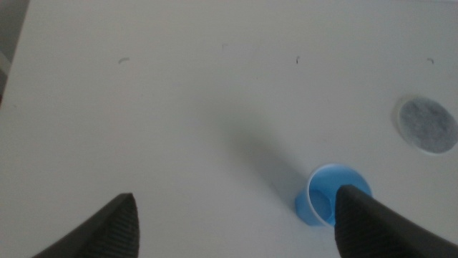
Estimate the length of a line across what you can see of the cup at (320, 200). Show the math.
Real size ≈ 8.6 cm
Opposite edges: (300, 218), (356, 172)
Apparent size = sqrt((356 - 300)^2 + (218 - 172)^2) = 72 px
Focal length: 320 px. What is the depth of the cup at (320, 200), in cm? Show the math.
Depth = focal length * real size / apparent size = 320 * 8.6 / 72 = 38.2 cm
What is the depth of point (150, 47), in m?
0.481
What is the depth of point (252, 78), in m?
0.477
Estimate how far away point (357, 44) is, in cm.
54.1
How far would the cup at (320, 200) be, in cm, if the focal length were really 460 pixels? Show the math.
Depth = focal length * real size / apparent size = 460 * 8.6 / 72 = 54.9 cm
